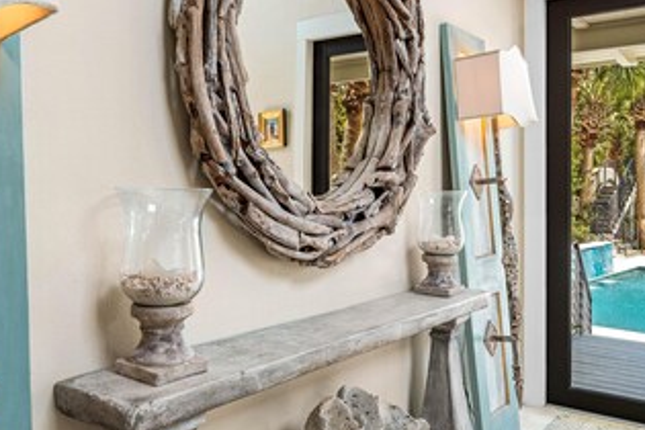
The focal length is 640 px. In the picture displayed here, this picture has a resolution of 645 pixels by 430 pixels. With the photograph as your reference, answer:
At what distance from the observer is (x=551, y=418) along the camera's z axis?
359cm

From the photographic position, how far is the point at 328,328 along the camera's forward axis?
78.5 inches

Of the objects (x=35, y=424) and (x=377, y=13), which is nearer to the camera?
(x=35, y=424)

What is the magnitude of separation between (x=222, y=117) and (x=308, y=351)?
0.67 metres

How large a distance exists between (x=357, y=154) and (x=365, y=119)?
157mm

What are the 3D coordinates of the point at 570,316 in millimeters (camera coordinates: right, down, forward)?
(1406, 567, 3767)

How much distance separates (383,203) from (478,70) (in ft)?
2.74

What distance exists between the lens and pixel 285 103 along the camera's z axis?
203 centimetres

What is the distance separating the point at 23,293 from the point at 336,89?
1357 millimetres

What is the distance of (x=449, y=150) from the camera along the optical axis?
9.70ft

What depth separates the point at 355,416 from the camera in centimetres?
219

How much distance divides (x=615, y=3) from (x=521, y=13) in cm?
50

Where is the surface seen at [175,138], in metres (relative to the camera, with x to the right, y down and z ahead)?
(-0.39, -0.20, 1.67)

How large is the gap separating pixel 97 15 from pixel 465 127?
2.00 metres

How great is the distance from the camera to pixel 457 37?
299cm

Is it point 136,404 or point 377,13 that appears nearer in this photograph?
point 136,404

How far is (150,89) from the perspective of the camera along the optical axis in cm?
159

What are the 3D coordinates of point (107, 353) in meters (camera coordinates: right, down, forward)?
(-0.51, 0.32, 1.52)

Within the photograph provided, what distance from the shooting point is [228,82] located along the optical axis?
5.61 ft

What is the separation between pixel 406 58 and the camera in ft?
8.20

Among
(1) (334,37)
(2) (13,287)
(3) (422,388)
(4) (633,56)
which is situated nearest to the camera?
(2) (13,287)

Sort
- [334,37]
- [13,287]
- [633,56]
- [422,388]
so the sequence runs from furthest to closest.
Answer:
1. [633,56]
2. [422,388]
3. [334,37]
4. [13,287]

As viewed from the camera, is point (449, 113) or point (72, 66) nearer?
point (72, 66)
